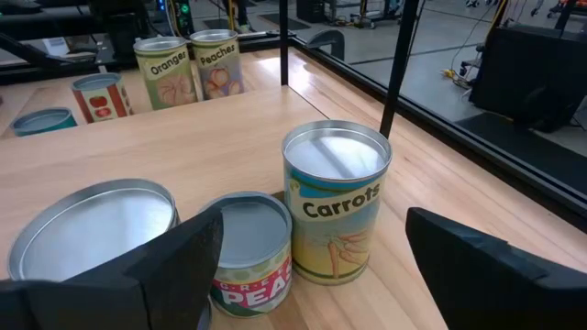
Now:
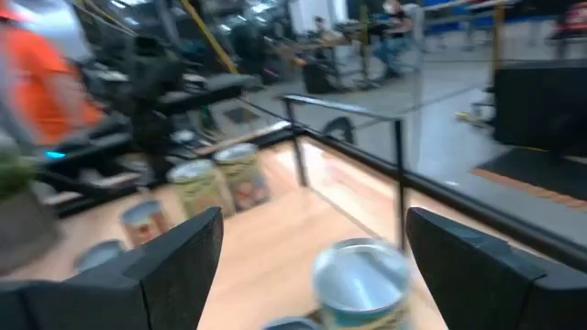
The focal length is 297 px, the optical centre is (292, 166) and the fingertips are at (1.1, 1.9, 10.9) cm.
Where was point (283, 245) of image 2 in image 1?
[253, 132]
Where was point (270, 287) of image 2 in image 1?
[233, 166]
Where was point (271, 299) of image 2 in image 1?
[233, 176]
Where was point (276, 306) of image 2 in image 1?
[237, 183]
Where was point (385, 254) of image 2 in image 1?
[366, 138]
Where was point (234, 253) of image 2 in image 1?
[196, 134]
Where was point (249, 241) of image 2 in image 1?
[214, 125]
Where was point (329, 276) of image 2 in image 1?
[302, 150]
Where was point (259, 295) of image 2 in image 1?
[220, 171]
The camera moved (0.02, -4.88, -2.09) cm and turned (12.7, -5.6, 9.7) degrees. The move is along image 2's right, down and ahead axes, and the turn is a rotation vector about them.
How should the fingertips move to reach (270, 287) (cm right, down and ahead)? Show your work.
Same point in image 1: (233, 166)
Lens distortion: small
Without the rotation = (233, 166) rotated by (-12.7, 5.6, -9.7) degrees = (268, 240)
Shift in y = 240 - 287 = -47 px
Pixels from centre = 240 - 166 = 74 px
Depth = (focal length × move down - pixels from centre × move ahead) / shift = (297 × (-4.88) - 74 × (-2.09)) / (-47) = (-1449.36 - (-154.66)) / (-47) = -1294.7 / (-47) = 27.5 cm
Right of the camera = (x - centre x) × depth / focal length = (270 - 292) × 27.5 / 297 = -2.0 cm
Down from the camera = (y - centre y) × depth / focal length = (287 - 166) × 27.5 / 297 = 11.2 cm
Offset = (right, down, depth) - fingertips = (-2.0, 11.2, 27.5) - (1.1, 1.9, 10.9) = (-3.1, 9.3, 16.6) cm
If I closed now, would that point be between the fingertips? no
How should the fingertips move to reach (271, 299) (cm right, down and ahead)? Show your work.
Same point in image 1: (233, 176)
Lens distortion: small
Without the rotation = (233, 176) rotated by (-12.7, 5.6, -9.7) degrees = (269, 250)
Shift in y = 250 - 299 = -49 px
Pixels from centre = 250 - 166 = 84 px
Depth = (focal length × move down - pixels from centre × move ahead) / shift = (297 × (-4.88) - 84 × (-2.09)) / (-49) = (-1449.36 - (-175.56)) / (-49) = -1273.8 / (-49) = 26.0 cm
Right of the camera = (x - centre x) × depth / focal length = (271 - 292) × 26.0 / 297 = -1.8 cm
Down from the camera = (y - centre y) × depth / focal length = (299 - 166) × 26.0 / 297 = 11.6 cm
Offset = (right, down, depth) - fingertips = (-1.8, 11.6, 26.0) - (1.1, 1.9, 10.9) = (-2.9, 9.7, 15.1) cm
If I closed now, would that point be between the fingertips? no
